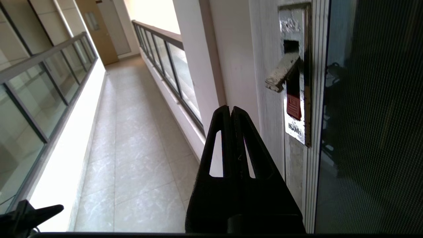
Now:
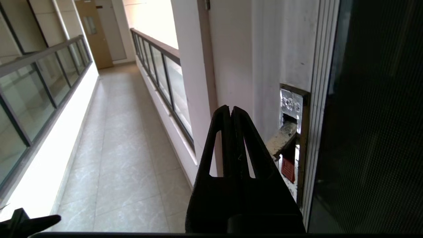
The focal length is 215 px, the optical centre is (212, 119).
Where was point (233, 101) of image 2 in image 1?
[238, 77]
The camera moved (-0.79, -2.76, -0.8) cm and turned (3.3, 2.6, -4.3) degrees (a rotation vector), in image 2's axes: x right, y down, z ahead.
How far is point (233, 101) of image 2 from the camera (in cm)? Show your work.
Same point in image 1: (238, 77)
Lens distortion: small
Without the rotation = (238, 77) rotated by (-3.3, -2.6, 4.3) degrees = (231, 92)
Shift in y = 92 - 101 = -9 px, too small to triangulate
Depth: about 68.3 cm
